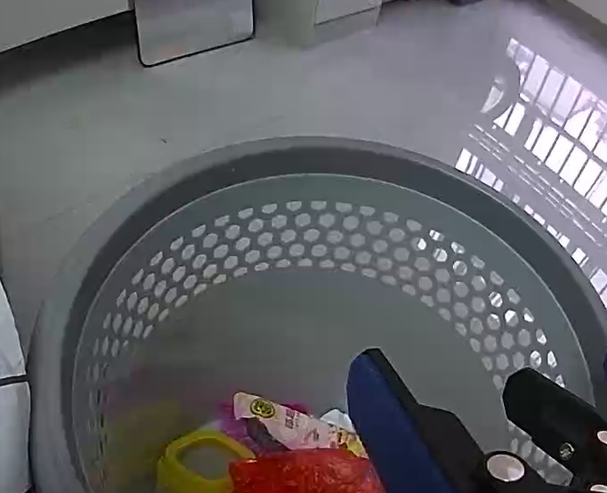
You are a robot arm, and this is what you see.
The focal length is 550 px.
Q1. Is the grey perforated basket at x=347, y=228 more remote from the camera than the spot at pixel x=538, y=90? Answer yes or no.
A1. No.

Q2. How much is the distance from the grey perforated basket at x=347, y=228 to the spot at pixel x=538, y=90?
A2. 181.6 cm.

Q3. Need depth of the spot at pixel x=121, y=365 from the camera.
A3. 26.3 cm.

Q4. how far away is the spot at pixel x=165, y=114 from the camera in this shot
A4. 136.2 cm.

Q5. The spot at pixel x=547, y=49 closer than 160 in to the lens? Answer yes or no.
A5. Yes.

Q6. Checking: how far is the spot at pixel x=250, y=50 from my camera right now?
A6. 162.8 cm.

